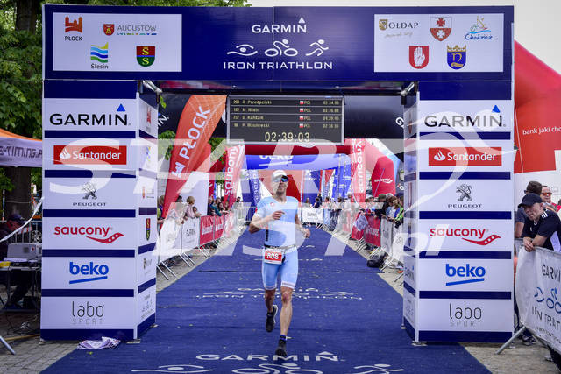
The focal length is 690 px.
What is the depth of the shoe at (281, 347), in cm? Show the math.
Opposite edges: (283, 338), (279, 357)
True size across the view ≈ 17.5 cm
Apparent size = √((283 − 279)² + (357 − 338)²) = 19 px
Distance = focal length × true size ÷ apparent size = 690 × 17.5 ÷ 19 = 635.5 cm
